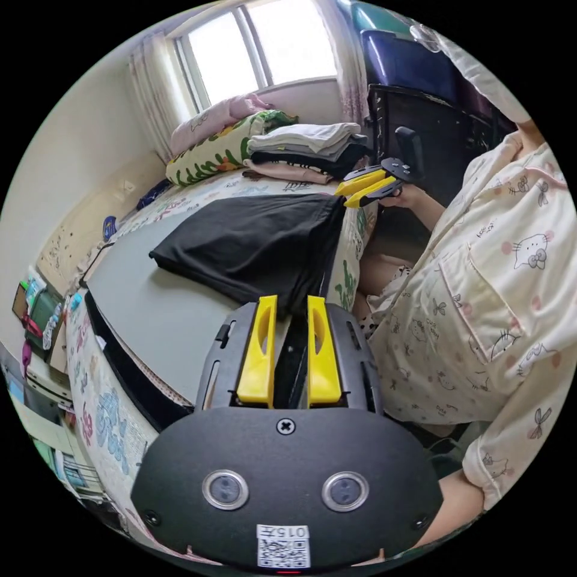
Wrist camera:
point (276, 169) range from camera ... 64 cm.
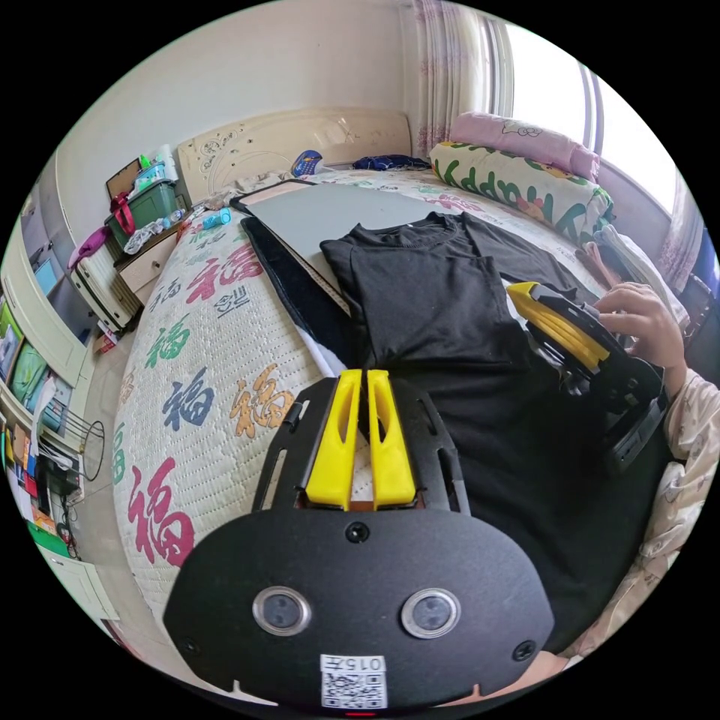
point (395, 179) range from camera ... 49 cm.
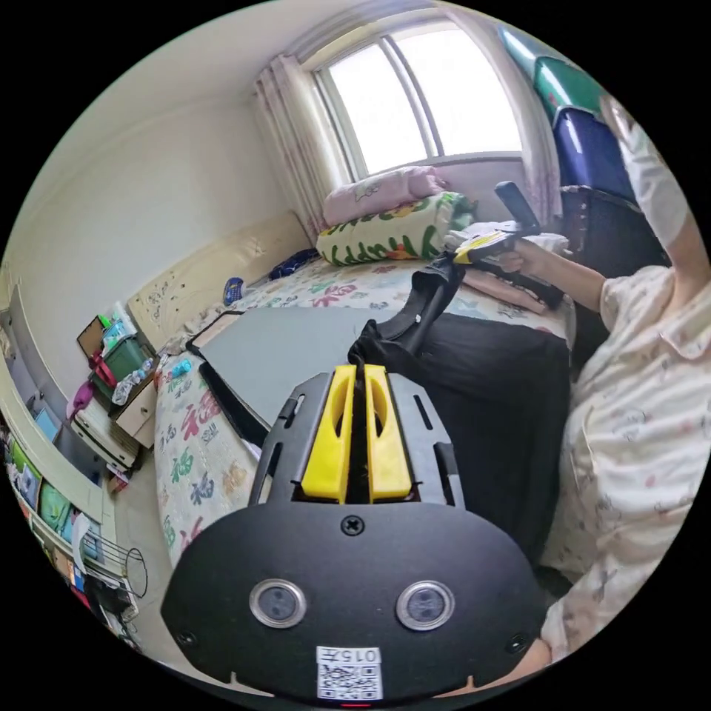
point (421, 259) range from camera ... 123 cm.
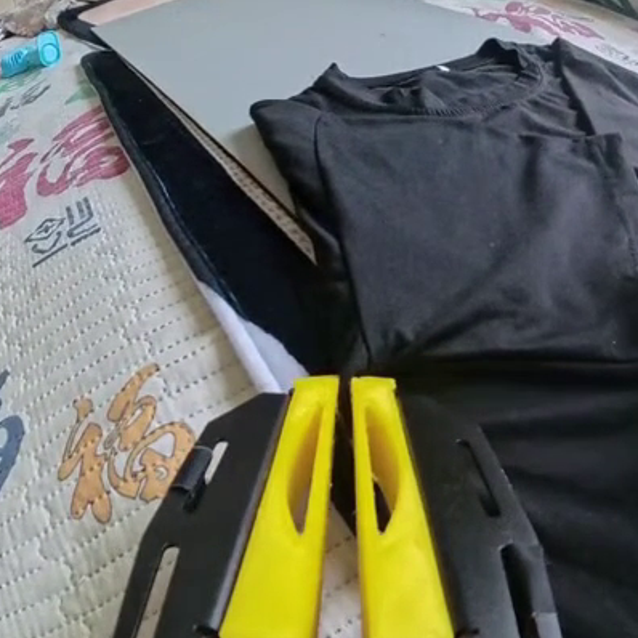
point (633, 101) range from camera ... 43 cm.
